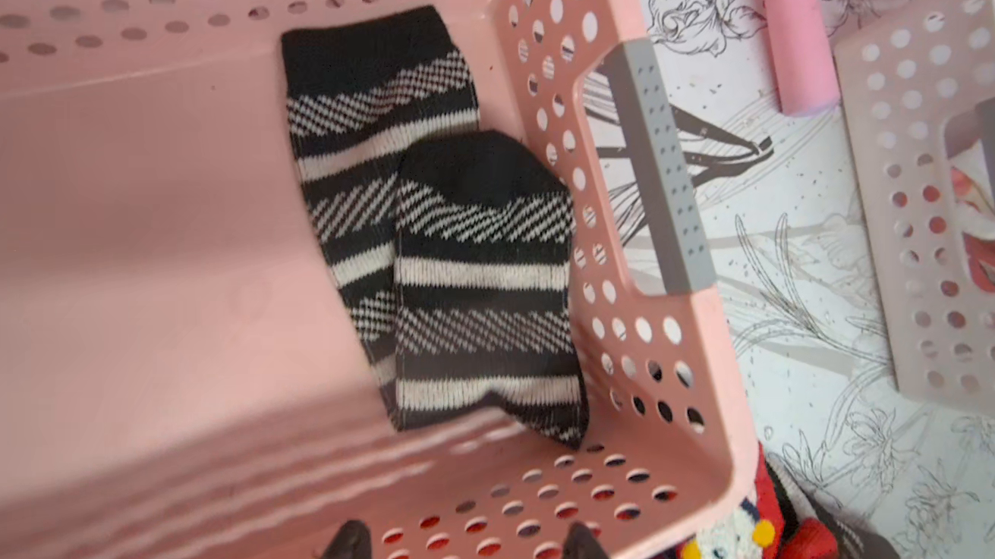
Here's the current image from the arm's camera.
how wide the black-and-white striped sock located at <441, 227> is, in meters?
Best guess: 0.105 m.

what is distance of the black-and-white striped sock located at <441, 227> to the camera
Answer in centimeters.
About 21.6 cm from the camera.

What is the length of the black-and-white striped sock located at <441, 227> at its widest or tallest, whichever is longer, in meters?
Roughly 0.158 m at its longest.

